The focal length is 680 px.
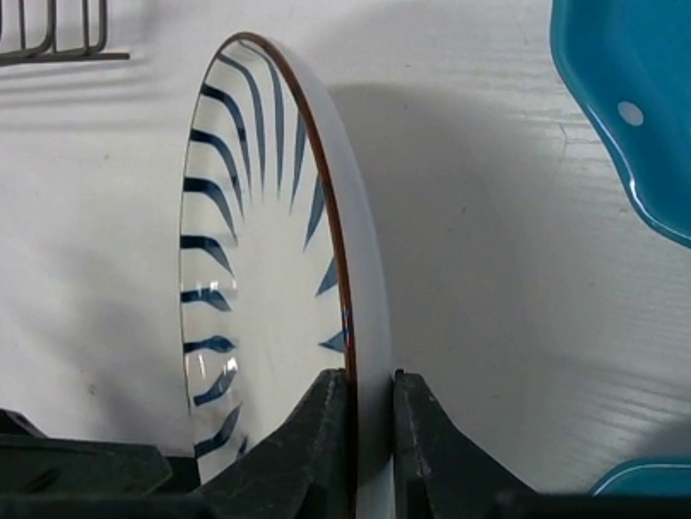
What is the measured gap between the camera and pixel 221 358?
261mm

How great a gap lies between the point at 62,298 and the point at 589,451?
0.31 m

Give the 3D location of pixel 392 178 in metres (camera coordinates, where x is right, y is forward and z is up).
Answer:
(0.018, 0.250, 0.029)

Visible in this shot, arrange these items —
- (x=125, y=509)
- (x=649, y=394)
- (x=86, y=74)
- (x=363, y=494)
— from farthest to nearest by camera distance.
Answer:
(x=86, y=74), (x=649, y=394), (x=363, y=494), (x=125, y=509)

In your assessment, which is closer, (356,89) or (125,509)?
(125,509)

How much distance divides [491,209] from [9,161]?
32.7cm

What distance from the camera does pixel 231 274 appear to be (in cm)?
25.3

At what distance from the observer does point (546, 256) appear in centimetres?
21.5

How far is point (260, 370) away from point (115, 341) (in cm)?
15.4

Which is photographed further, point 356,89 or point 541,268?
point 356,89

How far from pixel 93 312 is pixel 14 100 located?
0.14 meters

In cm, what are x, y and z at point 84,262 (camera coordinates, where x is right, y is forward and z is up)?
(-14.5, 38.1, -0.2)

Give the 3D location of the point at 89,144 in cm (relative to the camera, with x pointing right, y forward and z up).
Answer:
(-13.7, 37.0, 6.1)

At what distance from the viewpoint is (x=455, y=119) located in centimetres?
23.3

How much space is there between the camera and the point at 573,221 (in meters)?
0.21

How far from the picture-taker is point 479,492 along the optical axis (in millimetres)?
78

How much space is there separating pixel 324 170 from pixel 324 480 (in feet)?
0.27

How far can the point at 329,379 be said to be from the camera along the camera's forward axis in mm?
135

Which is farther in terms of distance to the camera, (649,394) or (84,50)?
(84,50)

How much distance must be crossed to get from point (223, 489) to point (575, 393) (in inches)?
6.22

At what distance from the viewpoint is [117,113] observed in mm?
353

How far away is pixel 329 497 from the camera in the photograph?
0.294 ft

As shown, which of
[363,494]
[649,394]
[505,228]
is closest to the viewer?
[363,494]
